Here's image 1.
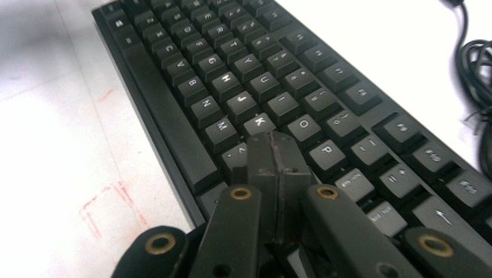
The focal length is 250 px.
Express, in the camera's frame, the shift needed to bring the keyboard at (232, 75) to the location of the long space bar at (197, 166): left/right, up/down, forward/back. Left 0.7 inches, down 2.1 inches, back 1.0 inches
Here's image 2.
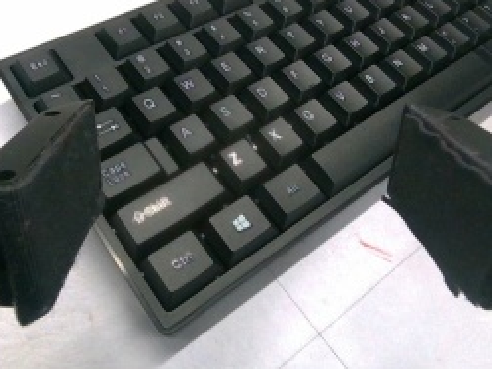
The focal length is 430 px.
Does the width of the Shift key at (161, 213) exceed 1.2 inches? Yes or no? No
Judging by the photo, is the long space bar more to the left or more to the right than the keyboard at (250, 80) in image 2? Right
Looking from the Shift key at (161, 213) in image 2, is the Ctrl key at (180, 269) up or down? Down
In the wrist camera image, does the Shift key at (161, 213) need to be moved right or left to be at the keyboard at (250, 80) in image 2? Right
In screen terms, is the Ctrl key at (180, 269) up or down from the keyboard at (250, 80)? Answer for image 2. Down
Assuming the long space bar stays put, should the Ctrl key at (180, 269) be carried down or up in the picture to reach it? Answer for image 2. Up
